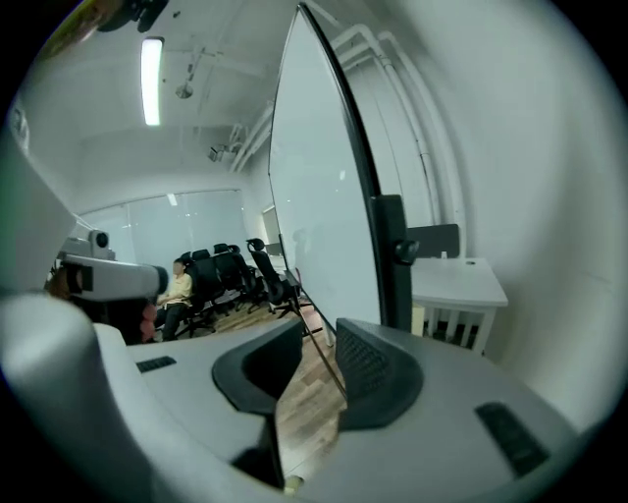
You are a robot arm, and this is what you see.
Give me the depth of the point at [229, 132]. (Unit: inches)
The depth is 90.9 inches.
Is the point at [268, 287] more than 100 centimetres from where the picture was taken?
Yes
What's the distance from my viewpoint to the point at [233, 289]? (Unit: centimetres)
Depth: 233.0 centimetres.
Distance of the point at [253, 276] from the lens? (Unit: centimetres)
The point at [253, 276] sits about 207.6 centimetres away.
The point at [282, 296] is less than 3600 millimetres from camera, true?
Yes
